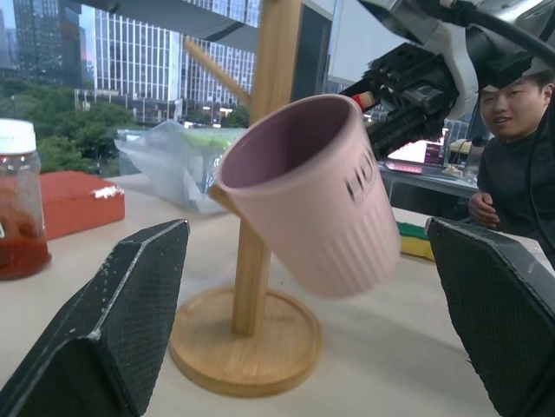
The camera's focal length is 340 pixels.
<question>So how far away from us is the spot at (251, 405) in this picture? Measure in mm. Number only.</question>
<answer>223</answer>
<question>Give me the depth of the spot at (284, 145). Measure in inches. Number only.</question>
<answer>8.8</answer>
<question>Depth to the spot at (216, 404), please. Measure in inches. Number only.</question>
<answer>8.6</answer>
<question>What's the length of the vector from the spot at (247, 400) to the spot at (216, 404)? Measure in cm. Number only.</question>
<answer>2.1</answer>
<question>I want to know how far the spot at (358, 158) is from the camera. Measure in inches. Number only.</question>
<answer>6.5</answer>
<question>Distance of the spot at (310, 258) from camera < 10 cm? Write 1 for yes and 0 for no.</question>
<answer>0</answer>
